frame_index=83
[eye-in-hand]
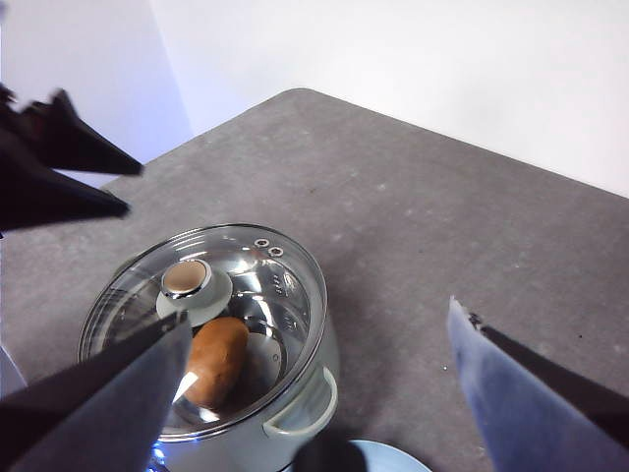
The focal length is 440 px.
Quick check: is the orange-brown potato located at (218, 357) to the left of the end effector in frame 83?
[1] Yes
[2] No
1
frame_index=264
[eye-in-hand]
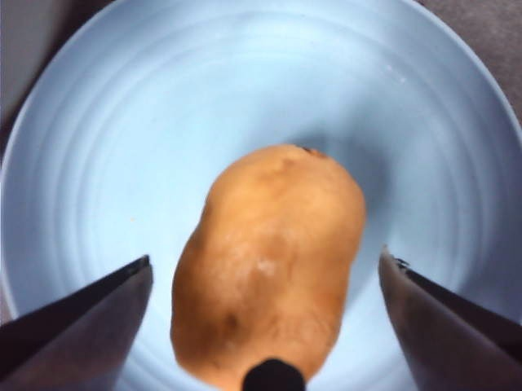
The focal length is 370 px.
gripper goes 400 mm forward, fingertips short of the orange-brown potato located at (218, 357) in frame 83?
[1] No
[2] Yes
1
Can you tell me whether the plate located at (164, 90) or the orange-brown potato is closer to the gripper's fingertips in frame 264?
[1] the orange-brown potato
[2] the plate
1
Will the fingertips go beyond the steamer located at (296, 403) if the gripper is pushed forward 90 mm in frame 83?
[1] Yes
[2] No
2
